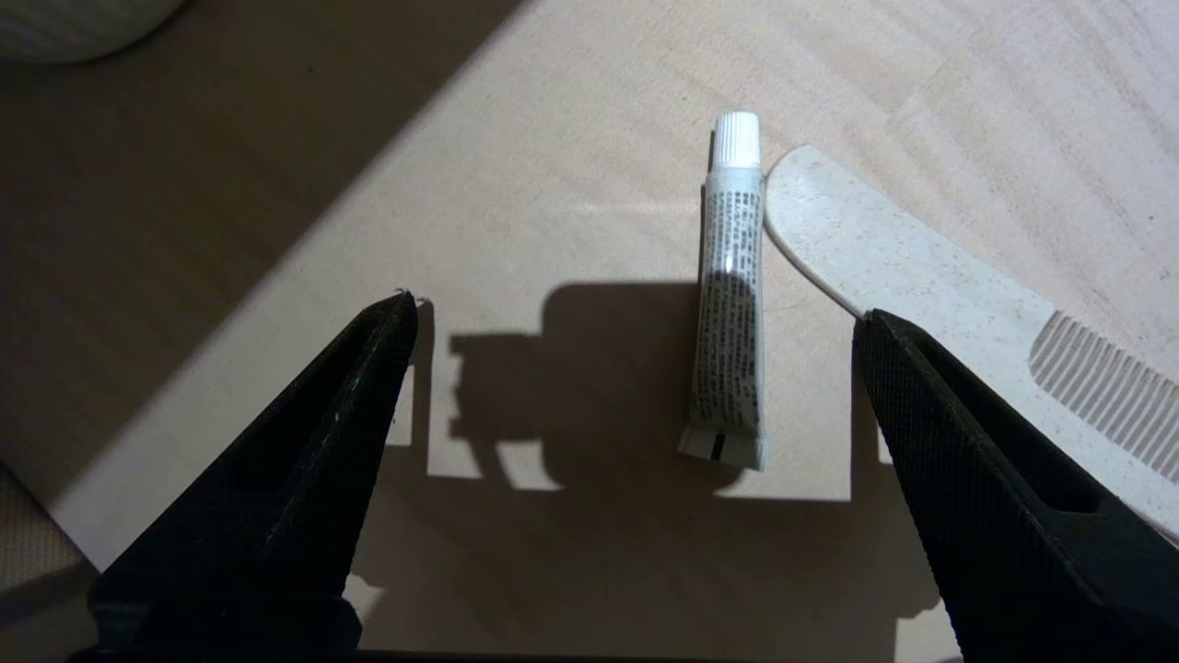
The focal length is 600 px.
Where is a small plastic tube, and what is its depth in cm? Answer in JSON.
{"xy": [731, 304], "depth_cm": 11.9}
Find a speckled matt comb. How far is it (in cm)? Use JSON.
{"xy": [930, 284], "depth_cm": 12.2}
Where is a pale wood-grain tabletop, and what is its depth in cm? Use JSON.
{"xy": [572, 137], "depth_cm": 12.9}
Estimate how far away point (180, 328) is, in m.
0.135
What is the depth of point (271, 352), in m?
0.133
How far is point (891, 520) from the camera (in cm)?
12.4
